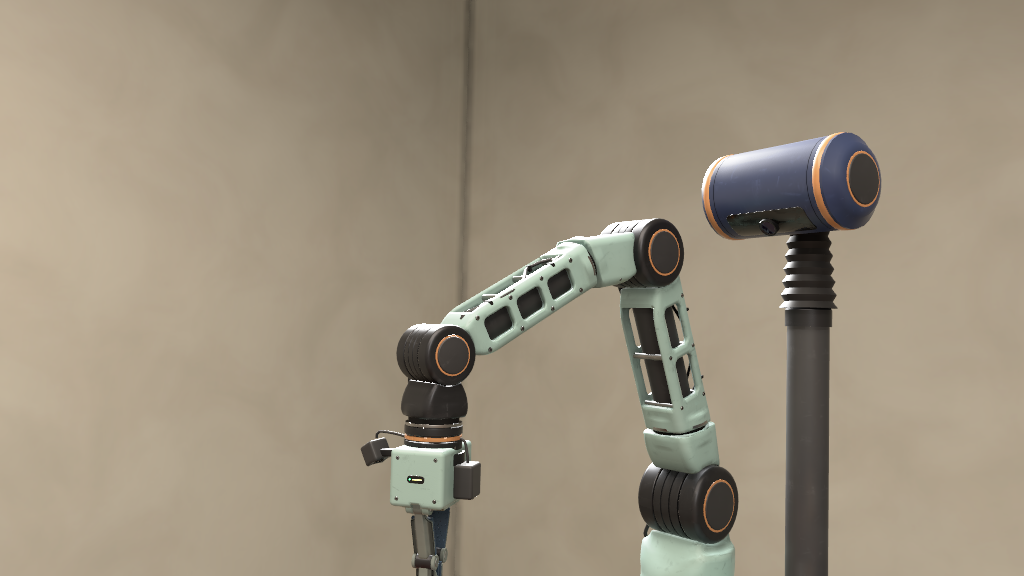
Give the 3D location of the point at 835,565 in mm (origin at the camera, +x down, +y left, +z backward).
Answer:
(806, -939, -2317)

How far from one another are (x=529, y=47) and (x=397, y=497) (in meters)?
2.570

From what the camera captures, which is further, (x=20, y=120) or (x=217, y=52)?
(x=217, y=52)

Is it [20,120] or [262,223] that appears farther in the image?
[262,223]

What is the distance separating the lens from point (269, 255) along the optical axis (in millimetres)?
2554

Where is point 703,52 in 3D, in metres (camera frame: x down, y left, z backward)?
(-0.784, -0.637, -2.656)

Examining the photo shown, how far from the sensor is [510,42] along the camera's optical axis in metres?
3.177

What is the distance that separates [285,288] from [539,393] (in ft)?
3.327

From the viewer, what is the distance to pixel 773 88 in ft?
8.207

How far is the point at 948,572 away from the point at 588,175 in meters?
1.665

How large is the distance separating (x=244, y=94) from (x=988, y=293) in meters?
2.216

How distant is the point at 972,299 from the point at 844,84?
71.9 cm

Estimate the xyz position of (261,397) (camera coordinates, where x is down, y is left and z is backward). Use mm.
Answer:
(347, 793, -2526)

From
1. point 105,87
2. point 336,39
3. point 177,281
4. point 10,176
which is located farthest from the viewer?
point 336,39

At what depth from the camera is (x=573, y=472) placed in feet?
9.493

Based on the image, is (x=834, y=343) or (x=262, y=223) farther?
(x=262, y=223)

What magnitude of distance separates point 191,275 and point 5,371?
0.546m

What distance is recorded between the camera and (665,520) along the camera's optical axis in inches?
43.79

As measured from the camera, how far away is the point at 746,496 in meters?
2.491

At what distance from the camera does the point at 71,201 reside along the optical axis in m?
2.083

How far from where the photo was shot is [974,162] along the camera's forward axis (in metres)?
2.147

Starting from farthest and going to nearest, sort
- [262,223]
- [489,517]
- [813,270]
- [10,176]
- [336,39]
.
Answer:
[489,517] > [336,39] > [262,223] > [10,176] > [813,270]

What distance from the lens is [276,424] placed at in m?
2.569
